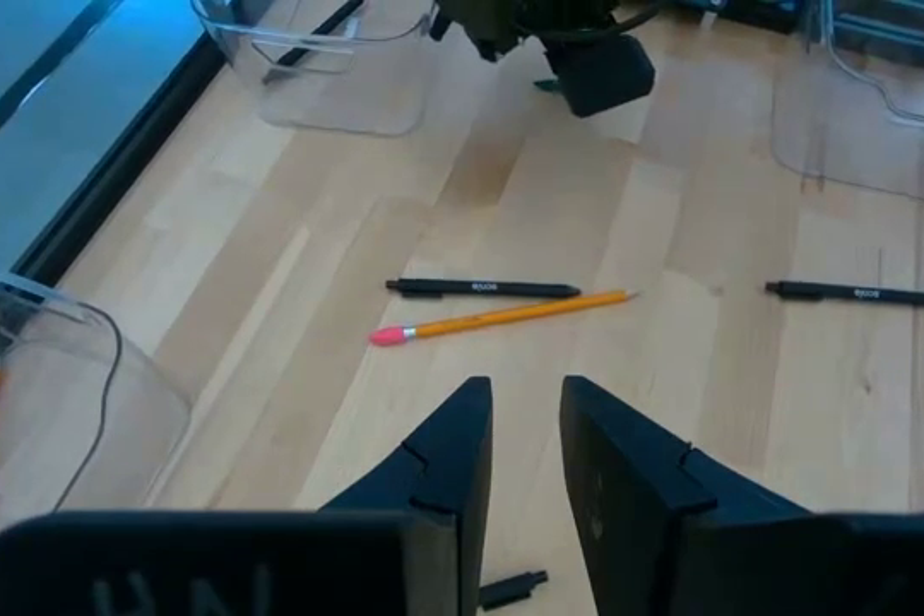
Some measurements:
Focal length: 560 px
### On a slide of this picture viewed from its printed side, which way from the black pen at (806, 291) is the orange pencil at (389, 336), left or right?
a. right
b. left
b. left

### Panning a tight window horizontally from the orange pencil at (389, 336) toward the black pen at (806, 291): is that a pan to the left or right?
a. right
b. left
a. right

